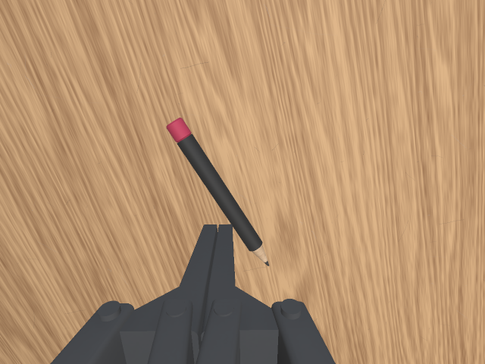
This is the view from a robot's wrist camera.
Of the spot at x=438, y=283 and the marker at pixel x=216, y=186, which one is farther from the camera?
the spot at x=438, y=283
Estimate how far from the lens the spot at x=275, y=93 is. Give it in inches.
approx. 7.0 inches
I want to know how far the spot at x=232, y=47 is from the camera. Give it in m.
approx. 0.169 metres
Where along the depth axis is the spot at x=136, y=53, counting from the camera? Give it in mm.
approx. 169 millimetres
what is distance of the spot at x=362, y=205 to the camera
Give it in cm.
approx. 20.3 centimetres
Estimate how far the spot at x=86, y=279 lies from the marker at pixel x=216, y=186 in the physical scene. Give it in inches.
approx. 5.5 inches
